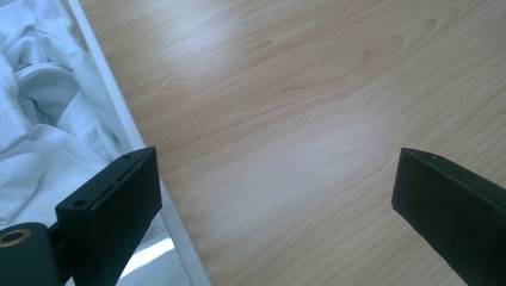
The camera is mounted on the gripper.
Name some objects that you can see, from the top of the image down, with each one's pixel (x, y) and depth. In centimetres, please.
1. white cloth: [60, 125], 16.5 cm
2. white plastic box: [166, 255], 16.3 cm

